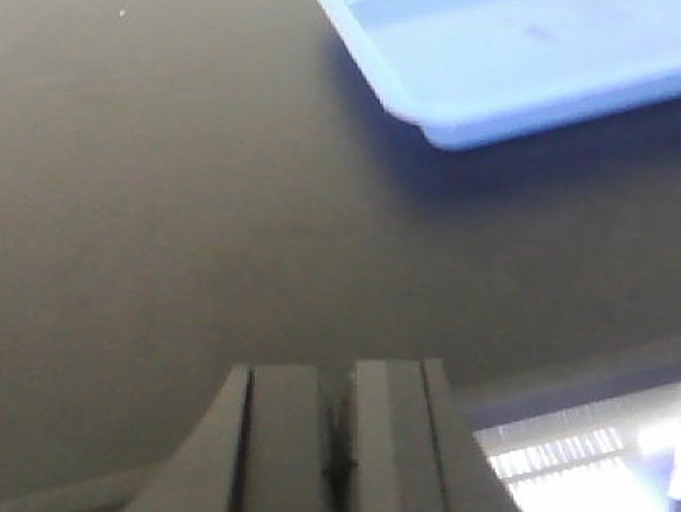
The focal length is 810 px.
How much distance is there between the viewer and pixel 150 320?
0.332 meters

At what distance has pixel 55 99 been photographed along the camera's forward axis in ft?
1.647

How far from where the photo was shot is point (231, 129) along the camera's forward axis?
444 mm

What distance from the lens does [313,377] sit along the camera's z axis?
111mm

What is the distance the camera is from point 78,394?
30.6 cm

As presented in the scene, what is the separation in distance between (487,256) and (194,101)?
0.727 ft

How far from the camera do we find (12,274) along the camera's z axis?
0.367m

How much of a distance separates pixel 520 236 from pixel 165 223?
0.537 feet

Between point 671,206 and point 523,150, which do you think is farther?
point 523,150

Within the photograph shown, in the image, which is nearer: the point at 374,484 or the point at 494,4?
the point at 374,484

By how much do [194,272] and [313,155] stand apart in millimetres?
98

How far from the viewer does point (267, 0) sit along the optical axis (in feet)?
1.931

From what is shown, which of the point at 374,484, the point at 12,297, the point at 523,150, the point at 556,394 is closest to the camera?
the point at 374,484

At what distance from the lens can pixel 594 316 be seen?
305mm

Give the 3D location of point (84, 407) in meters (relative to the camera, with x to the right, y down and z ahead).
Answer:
(-0.094, 0.055, 0.301)

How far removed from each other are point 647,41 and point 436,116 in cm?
17.3

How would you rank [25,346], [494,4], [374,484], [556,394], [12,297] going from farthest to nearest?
[494,4], [12,297], [25,346], [556,394], [374,484]

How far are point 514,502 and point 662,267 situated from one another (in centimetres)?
26.0

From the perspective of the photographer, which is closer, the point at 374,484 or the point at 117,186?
the point at 374,484

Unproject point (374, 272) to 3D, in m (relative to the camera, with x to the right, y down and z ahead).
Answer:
(0.014, 0.007, 0.336)

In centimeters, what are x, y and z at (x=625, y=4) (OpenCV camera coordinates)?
(18.1, -16.0, 51.0)

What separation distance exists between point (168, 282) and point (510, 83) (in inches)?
8.72

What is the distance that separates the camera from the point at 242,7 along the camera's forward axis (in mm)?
583
